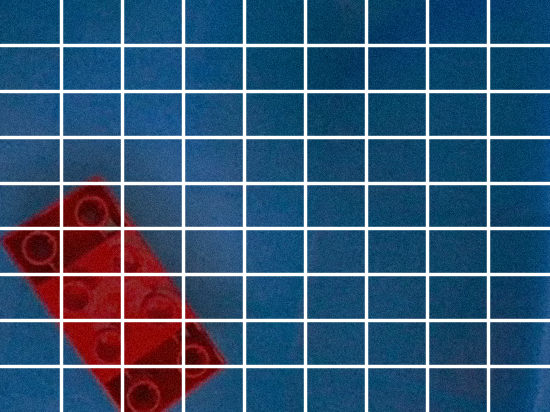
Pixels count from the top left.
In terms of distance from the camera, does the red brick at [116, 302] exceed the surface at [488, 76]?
yep
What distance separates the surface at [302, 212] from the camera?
22.7 cm
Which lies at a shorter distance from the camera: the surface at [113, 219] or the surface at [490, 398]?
the surface at [490, 398]
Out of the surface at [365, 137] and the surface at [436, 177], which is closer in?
the surface at [436, 177]
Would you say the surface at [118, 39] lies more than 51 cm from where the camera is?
nope
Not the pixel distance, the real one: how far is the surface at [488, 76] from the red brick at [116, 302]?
10.7 cm
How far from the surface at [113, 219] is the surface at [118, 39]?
5.6 cm
